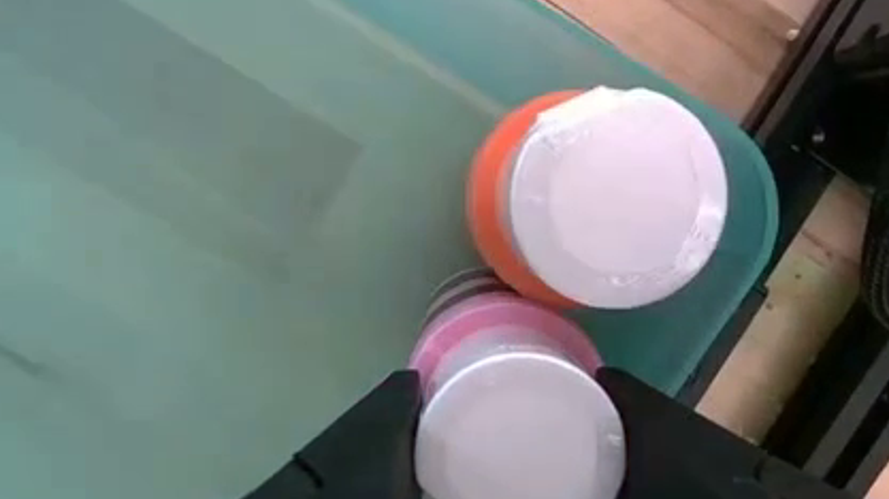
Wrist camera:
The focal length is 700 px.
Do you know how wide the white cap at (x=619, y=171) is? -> 2.6 centimeters
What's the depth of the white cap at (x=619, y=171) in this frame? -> 8.3 centimeters
